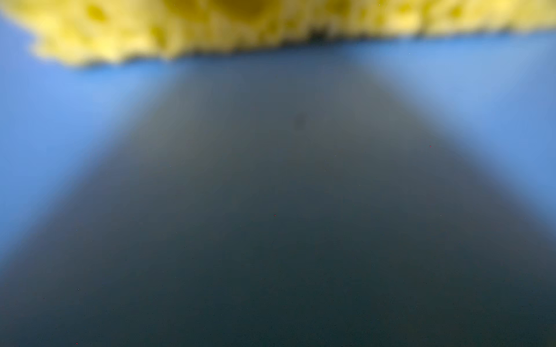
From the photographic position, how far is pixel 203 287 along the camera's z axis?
47 millimetres

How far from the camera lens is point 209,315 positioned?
1.76 inches

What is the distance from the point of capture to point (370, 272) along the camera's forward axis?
48 mm

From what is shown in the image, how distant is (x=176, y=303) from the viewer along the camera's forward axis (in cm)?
4.6

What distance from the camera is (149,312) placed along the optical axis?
4.5cm

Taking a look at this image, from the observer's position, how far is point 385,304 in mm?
45

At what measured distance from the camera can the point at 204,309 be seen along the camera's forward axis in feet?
0.149
